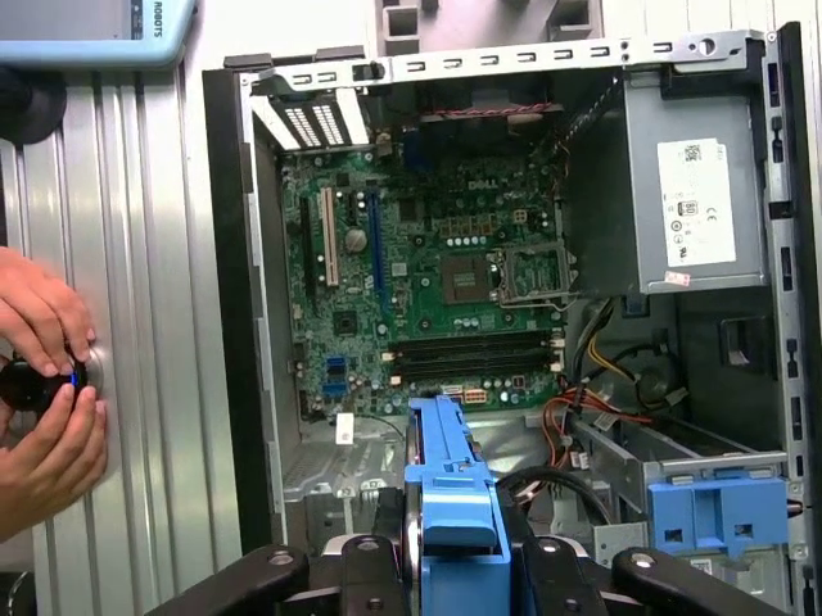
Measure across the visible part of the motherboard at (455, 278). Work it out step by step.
Physical span: about 24.5 cm
Endpoints: (289, 287), (569, 273)
Span in pixels = sqrt((569 - 289)^2 + (287 - 273)^2) = 280 px
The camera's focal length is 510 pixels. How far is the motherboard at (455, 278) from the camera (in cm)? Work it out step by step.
Depth = focal length * physical span / span in pixels = 510 * 24.5 / 280 = 44.6 cm
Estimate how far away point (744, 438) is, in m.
0.359
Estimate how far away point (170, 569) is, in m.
0.482
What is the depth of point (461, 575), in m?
0.111
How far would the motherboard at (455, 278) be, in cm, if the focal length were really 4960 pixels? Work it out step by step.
Depth = focal length * physical span / span in pixels = 4960 * 24.5 / 280 = 434.0 cm
